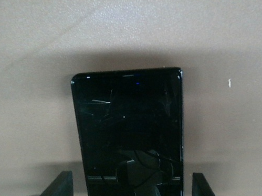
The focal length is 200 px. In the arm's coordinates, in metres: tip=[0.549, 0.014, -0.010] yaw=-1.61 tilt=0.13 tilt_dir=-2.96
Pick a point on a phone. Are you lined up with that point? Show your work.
Phone: pixel (128, 129)
Where the gripper would land: (134, 177)
Error right in the picture: about -0.002 m
Error up in the picture: about 0.050 m
Picture right, in the arm's axes = (cos(yaw), sin(yaw)) = (cos(-1.61), sin(-1.61)) = (-0.039, -0.999)
Picture up, in the arm's axes = (-sin(yaw), cos(yaw)) = (0.999, -0.039)
Move = error right * picture right + error up * picture up = -0.002 * (-0.039, -0.999) + 0.050 * (0.999, -0.039) = (0.050, 0.000) m
Target = tip + move = (0.549, 0.014) + (0.050, 0.000) = (0.599, 0.014) m
Length of the move = sqrt(0.050^2 + 0.000^2) = 0.050 m
Lined up (within 0.02 m)? 0.050 >= 0.02, so no
